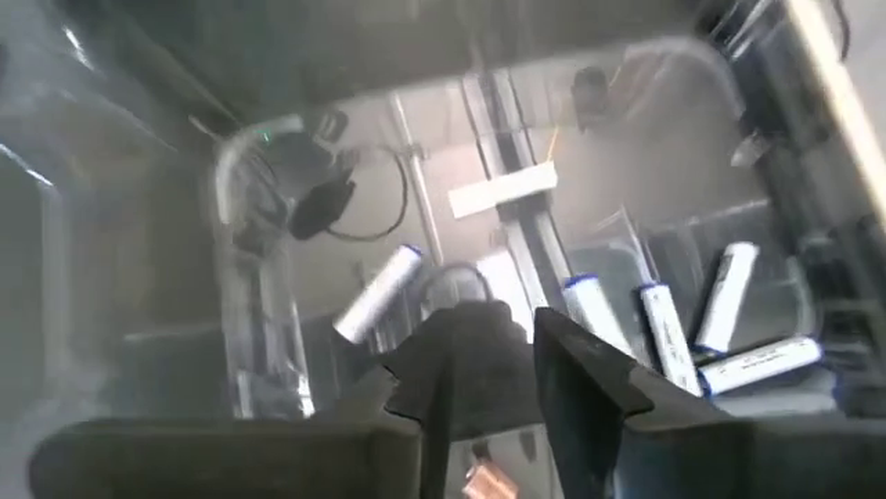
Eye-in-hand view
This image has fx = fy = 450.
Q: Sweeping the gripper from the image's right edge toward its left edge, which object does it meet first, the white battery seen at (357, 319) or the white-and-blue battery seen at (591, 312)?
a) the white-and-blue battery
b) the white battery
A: a)
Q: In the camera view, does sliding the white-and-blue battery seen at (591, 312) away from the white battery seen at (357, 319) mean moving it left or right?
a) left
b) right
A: b)
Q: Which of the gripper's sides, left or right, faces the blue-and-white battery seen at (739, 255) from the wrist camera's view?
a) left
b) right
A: b)
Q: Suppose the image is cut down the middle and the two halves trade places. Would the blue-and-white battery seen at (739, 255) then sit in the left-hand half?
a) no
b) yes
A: b)
